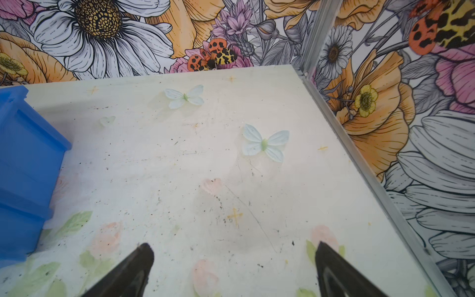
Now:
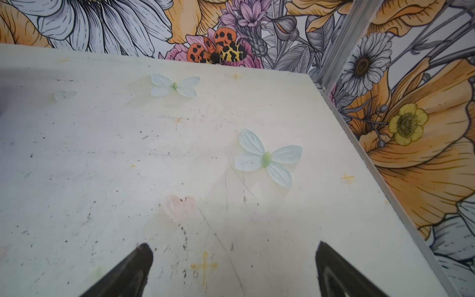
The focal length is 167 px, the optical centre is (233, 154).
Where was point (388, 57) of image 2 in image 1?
[350, 47]
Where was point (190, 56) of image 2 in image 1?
[190, 66]
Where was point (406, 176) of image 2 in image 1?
[367, 139]
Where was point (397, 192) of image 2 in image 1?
[363, 152]
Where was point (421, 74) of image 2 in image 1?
[371, 61]
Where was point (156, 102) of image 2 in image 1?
[175, 114]
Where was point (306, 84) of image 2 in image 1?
[289, 74]
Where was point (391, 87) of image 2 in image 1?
[354, 71]
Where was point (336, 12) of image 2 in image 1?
[308, 10]
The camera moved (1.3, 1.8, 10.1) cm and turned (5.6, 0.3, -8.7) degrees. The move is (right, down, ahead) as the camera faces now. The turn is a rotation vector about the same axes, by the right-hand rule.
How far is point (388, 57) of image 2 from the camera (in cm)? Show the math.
Same point in image 1: (350, 47)
Lens distortion: small, but non-square pixels can throw off triangulation
Estimated depth ≈ 31.2 cm
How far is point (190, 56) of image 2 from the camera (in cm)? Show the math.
Same point in image 1: (190, 66)
Lens distortion: small, but non-square pixels can throw off triangulation
Estimated depth ≈ 43.0 cm
